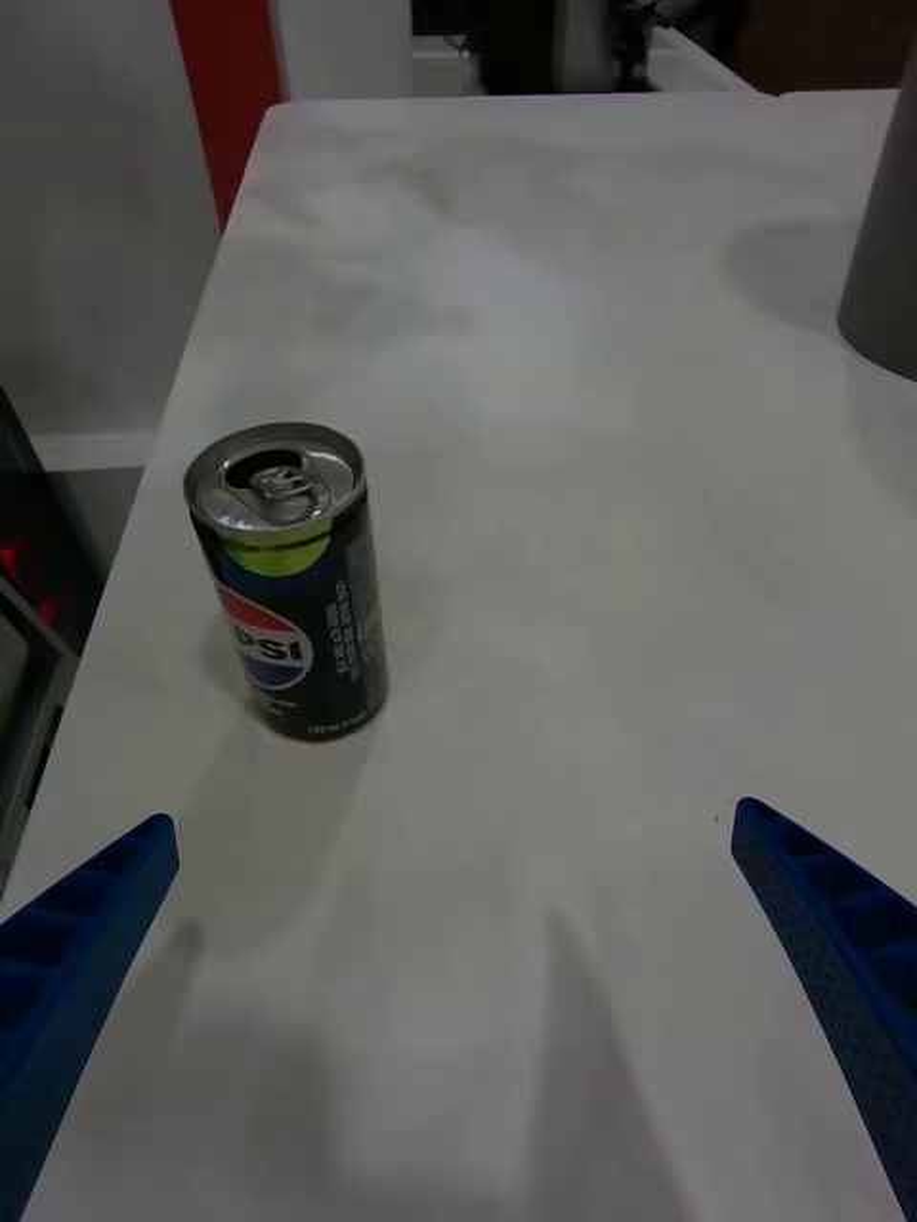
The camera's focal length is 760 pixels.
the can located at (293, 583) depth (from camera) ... 21 cm
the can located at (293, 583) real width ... 5 cm
